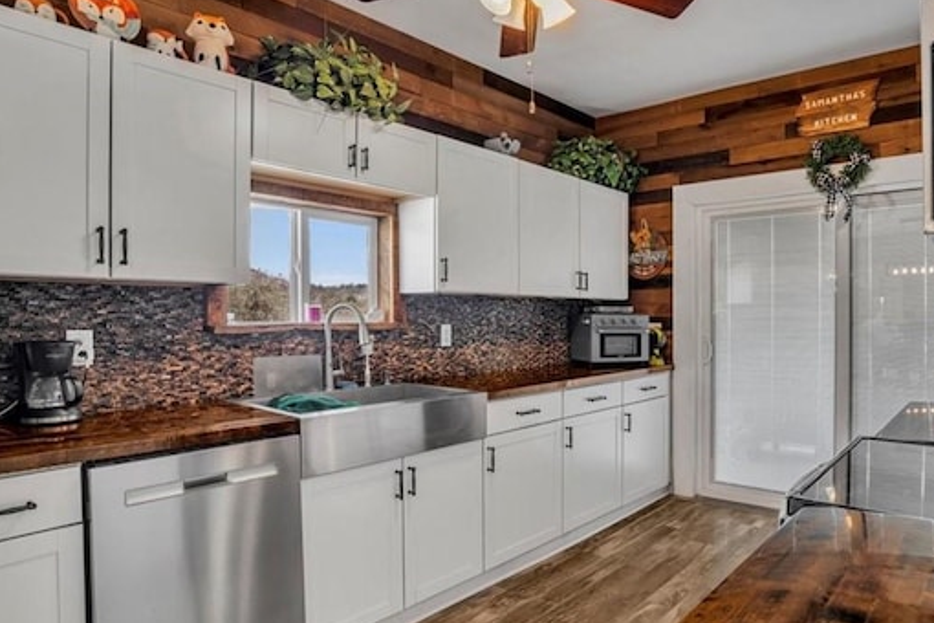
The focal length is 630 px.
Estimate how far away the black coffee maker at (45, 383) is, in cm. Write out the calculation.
Edge pixels: (47, 340), (47, 426)
Real span: about 26.7 cm
Span in pixels = 426 - 340 = 86 px
Distance = focal length * real span / span in pixels = 630 * 26.7 / 86 = 195.6 cm
